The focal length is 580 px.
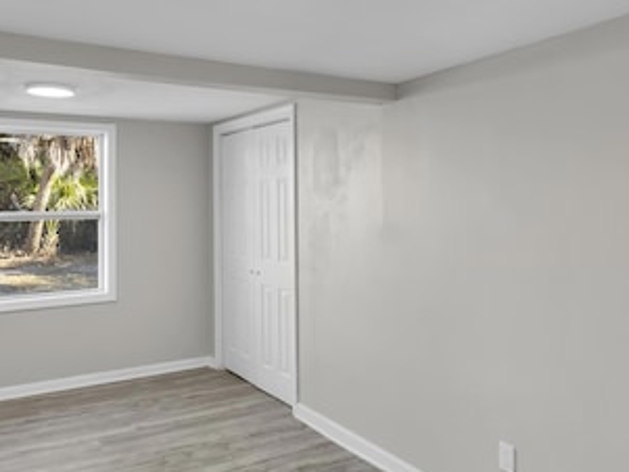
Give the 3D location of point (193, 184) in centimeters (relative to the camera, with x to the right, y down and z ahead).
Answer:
(-112, -48, 522)

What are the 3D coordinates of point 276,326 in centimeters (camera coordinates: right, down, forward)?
(-31, 68, 453)

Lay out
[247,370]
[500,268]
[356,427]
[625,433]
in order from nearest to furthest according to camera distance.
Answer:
[625,433], [500,268], [356,427], [247,370]

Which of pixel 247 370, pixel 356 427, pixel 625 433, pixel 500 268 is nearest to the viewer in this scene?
pixel 625 433

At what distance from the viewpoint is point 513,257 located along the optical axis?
2.71 meters

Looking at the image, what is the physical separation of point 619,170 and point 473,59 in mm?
875

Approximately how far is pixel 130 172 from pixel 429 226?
286 cm

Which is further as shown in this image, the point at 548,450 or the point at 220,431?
the point at 220,431

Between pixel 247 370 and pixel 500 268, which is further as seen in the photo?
pixel 247 370

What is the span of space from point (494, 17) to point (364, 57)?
0.66 metres

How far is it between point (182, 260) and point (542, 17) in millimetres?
3774

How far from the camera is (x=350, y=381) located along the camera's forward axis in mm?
3753

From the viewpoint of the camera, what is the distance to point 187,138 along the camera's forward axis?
5151mm

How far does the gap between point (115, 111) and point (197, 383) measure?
2324 millimetres

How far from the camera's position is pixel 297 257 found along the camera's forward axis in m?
4.19

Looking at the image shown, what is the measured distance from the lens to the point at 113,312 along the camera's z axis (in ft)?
16.0

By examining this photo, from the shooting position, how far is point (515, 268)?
2702 mm

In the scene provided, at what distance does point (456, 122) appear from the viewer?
116 inches

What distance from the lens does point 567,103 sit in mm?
2455

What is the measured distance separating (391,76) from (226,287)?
9.14 ft

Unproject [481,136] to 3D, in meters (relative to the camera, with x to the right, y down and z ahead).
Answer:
(0.78, -0.48, 2.82)

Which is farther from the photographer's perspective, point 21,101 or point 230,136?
point 230,136

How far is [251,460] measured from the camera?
3516mm
